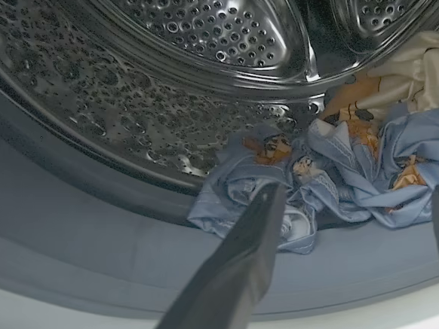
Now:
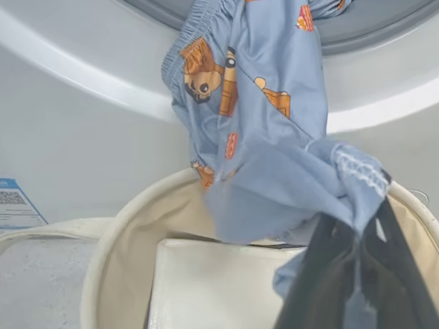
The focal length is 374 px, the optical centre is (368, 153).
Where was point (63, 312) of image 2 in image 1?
out of view
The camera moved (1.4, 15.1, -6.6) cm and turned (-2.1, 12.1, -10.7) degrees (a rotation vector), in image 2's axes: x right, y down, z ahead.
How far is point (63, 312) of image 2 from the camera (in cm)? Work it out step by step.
In image 1: out of view, so can't triangulate
Depth ≈ 43.2 cm
